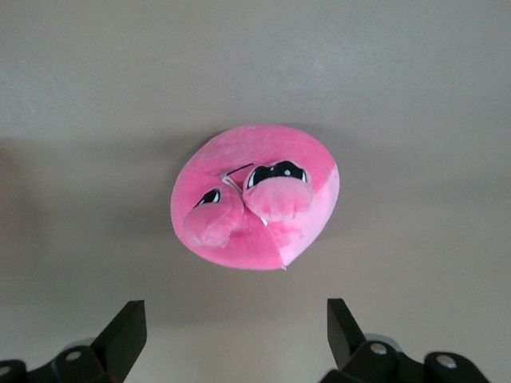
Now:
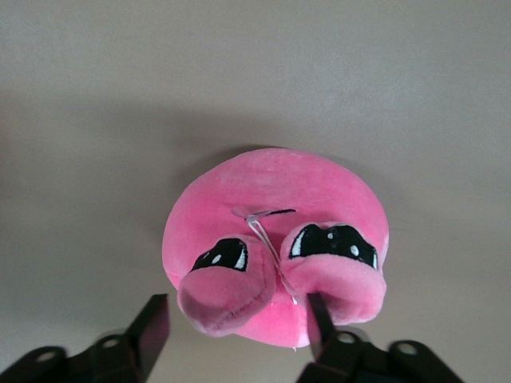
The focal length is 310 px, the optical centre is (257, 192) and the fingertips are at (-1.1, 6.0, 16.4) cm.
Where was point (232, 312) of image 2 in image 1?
[214, 225]
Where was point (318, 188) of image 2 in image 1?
[269, 145]
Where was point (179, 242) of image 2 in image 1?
[180, 209]
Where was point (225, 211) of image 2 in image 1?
[206, 178]
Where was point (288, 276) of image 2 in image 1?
[249, 200]
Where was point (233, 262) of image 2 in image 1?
[211, 200]
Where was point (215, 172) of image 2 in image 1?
[195, 156]
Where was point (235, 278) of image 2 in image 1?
[212, 206]
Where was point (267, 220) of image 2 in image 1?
[234, 175]
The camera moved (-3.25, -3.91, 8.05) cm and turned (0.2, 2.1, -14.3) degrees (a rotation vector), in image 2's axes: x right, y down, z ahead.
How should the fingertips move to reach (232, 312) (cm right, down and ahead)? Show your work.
Same point in image 1: (214, 225)
Lens distortion: small
With the camera's turn undone = (214, 225) rotated by (-0.2, -2.1, 14.3) degrees = (195, 213)
Disparity in y = 213 - 312 = -99 px
Pixels from centre = 213 - 192 = 21 px
Depth = (focal length * move down - pixels from centre * move ahead) / disparity = (310 * (-3.91) - 21 * 8.05) / (-99) = (-1212.1 - 169.05) / (-99) = -1381.15 / (-99) = 14.0 cm
Right of the camera = (x - centre x) * depth / focal length = (232 - 257) * 14.0 / 310 = -1.1 cm
Down from the camera = (y - centre y) * depth / focal length = (312 - 192) * 14.0 / 310 = 5.4 cm
From the fingertips = (right, down, depth) - fingertips = (-1.1, 5.4, 14.0) - (-1.1, 6.0, 16.4) = (0.0, -0.6, -2.4) cm
Would the fingertips close on that exact spot? yes
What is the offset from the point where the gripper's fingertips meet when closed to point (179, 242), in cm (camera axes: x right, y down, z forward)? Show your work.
Same point in image 1: (180, 209)
Lens distortion: small
With the camera's turn undone = (180, 209) rotated by (-0.2, -2.1, 14.3) degrees = (166, 189)
Disparity in y = 189 - 242 = -53 px
Pixels from centre = 189 - 192 = -3 px
Depth = (focal length * move down - pixels from centre * move ahead) / disparity = (310 * (-3.91) - (-3) * 8.05) / (-53) = (-1212.1 - (-24.15)) / (-53) = -1187.95 / (-53) = 22.4 cm
Right of the camera = (x - centre x) * depth / focal length = (179 - 257) * 22.4 / 310 = -5.6 cm
Down from the camera = (y - centre y) * depth / focal length = (242 - 192) * 22.4 / 310 = 3.6 cm
From the fingertips = (right, down, depth) - fingertips = (-5.6, 3.6, 22.4) - (-1.1, 6.0, 16.4) = (-4.5, -2.4, 6.0) cm
Would the fingertips close on that exact spot? no
